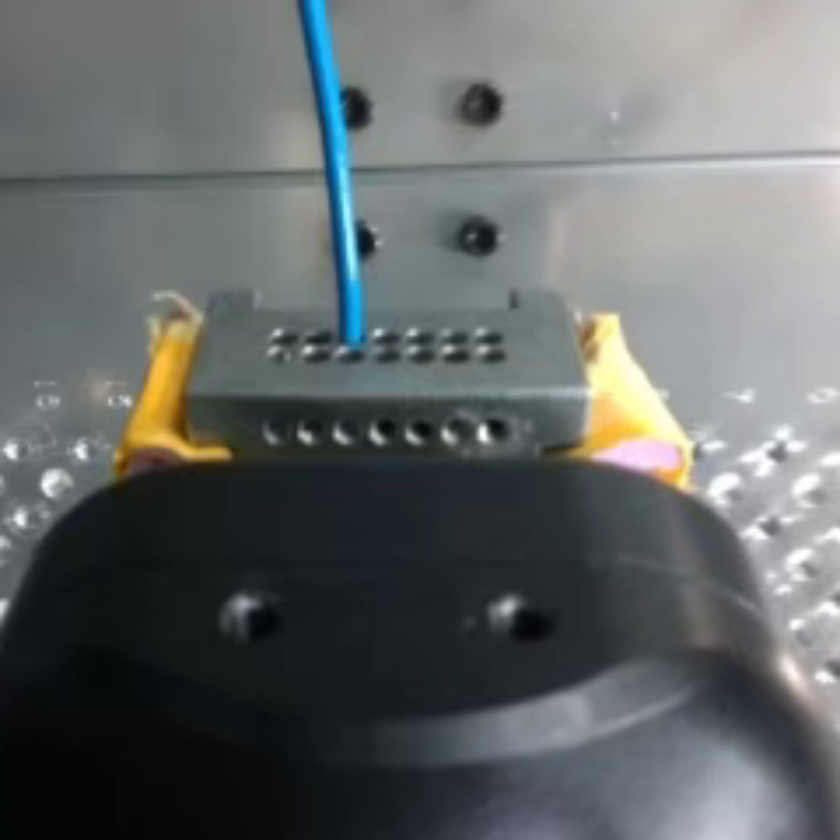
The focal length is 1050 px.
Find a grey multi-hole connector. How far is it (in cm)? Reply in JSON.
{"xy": [460, 383], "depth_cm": 11.3}
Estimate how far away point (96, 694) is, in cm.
6.8
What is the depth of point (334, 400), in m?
0.111
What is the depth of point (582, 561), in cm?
7.6
